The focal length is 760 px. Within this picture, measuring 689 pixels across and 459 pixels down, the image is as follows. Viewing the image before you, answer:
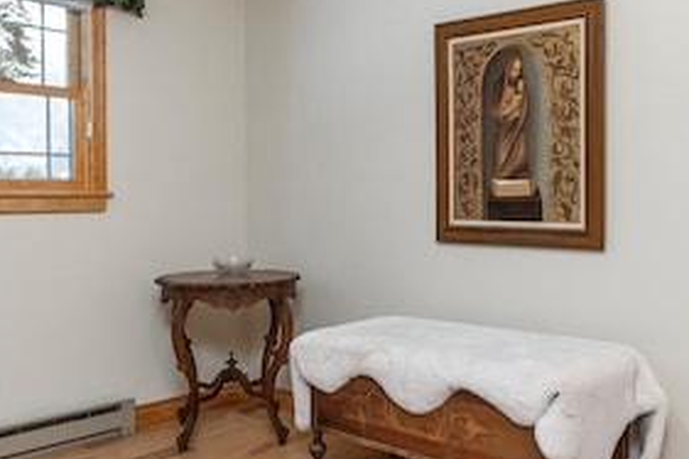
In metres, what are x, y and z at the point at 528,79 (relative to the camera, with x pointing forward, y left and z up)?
(3.11, -0.77, 0.63)

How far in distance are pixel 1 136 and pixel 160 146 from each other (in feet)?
2.57

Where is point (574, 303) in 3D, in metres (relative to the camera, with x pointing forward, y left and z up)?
(3.04, -0.93, -0.29)

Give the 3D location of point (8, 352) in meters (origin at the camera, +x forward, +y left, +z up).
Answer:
(3.59, 1.49, -0.54)

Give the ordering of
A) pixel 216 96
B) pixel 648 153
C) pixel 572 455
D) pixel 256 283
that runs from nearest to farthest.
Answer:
pixel 572 455
pixel 648 153
pixel 256 283
pixel 216 96

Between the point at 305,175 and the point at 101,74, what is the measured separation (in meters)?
1.14

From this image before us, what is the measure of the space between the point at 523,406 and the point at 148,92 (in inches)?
103

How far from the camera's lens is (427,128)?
3563mm

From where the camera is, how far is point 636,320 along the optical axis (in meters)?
2.86

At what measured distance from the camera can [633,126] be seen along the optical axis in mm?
2829

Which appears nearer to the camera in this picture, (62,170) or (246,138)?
(62,170)

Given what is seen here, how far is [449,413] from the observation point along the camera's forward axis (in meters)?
2.68

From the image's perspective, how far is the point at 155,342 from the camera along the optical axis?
13.5 ft

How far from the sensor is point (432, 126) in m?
3.54

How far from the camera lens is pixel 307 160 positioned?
13.7 ft

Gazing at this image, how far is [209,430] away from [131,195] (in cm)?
126

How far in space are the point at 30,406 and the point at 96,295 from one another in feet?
1.88

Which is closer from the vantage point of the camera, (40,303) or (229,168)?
(40,303)

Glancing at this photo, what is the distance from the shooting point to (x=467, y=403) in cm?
262

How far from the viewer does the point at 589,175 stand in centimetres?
293

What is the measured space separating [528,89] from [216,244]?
2068mm

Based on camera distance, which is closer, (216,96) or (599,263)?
(599,263)

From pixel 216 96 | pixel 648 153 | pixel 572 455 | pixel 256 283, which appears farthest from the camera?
pixel 216 96
